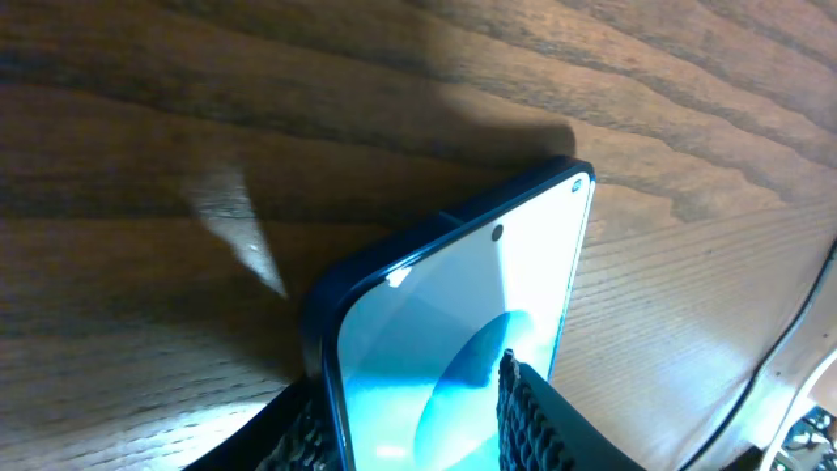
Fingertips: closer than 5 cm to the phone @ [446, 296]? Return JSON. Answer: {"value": true}
